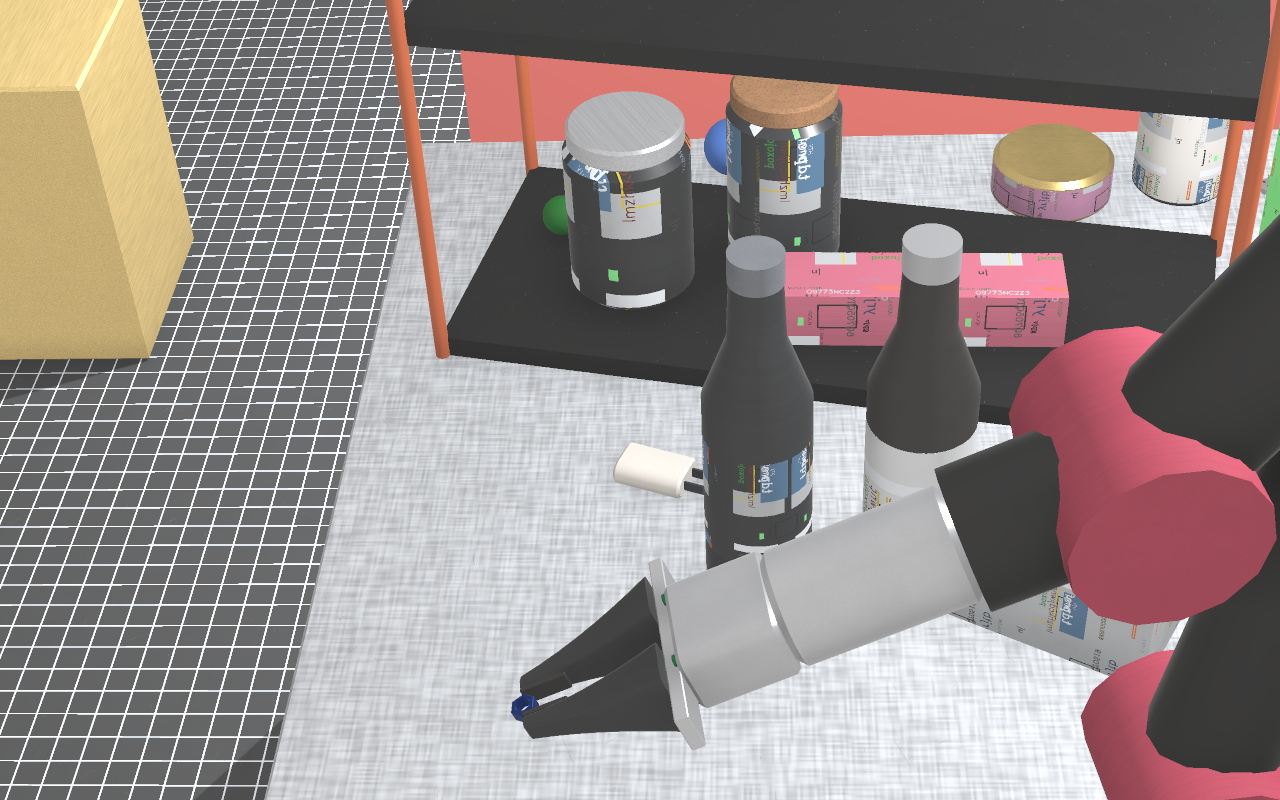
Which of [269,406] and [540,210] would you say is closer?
[540,210]

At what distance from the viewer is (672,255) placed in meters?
1.285

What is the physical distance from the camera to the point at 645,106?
1.268 m

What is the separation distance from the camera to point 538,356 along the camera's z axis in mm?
1284

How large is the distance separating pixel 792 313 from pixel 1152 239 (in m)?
0.274

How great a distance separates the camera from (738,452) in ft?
3.377

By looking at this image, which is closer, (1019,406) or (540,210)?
(1019,406)

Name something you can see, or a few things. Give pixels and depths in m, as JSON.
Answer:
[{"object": "can", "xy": [1052, 172], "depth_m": 1.374}, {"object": "jar", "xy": [784, 162], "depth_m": 1.262}]

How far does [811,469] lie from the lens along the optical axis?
41.83 inches

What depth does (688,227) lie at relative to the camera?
1.289 m

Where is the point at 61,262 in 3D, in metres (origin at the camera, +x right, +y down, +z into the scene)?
(-0.683, -0.162, 2.315)

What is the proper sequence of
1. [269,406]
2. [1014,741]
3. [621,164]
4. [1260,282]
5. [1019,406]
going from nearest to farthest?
[1260,282] < [1019,406] < [1014,741] < [621,164] < [269,406]

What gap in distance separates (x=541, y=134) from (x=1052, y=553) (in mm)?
1185

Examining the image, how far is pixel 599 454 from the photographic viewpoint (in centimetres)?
121.9

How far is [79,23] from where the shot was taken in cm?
227.2

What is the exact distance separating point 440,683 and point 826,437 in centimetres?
29.8

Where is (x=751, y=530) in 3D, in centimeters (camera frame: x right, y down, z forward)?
(6.0, 7.1, 106.3)

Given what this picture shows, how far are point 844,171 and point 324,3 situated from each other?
71.66 inches
